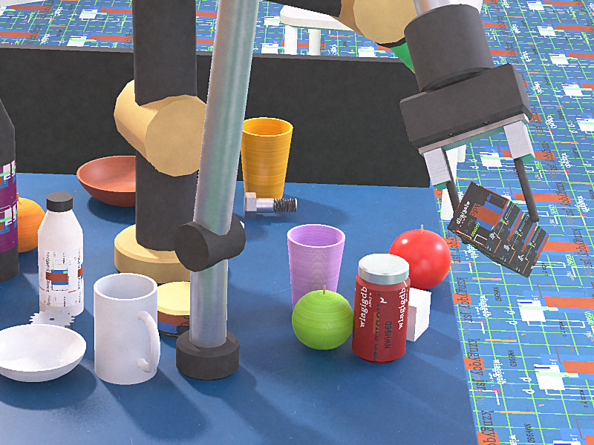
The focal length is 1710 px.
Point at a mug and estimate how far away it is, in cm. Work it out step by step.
Pixel: (125, 328)
Opposite edges: (126, 273), (127, 383)
Size in the image = sqrt((127 - 126)**2 + (383 - 273)**2) = 110 px
Real size ~ 12.1 cm
Distance = focal length * real size / size in the image = 1710 * 12.1 / 110 = 188.1 cm
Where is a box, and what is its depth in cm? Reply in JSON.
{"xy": [498, 229], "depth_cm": 148.3}
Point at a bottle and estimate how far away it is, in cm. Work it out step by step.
Pixel: (60, 256)
Opposite edges: (59, 192), (61, 309)
Size in the image = sqrt((61 - 59)**2 + (309 - 192)**2) = 117 px
Real size ~ 13.8 cm
Distance = focal length * real size / size in the image = 1710 * 13.8 / 117 = 201.7 cm
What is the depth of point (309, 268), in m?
1.976
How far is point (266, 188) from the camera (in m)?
2.317
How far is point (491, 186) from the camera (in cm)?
414.8
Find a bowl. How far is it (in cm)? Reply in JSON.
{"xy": [39, 351], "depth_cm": 189.7}
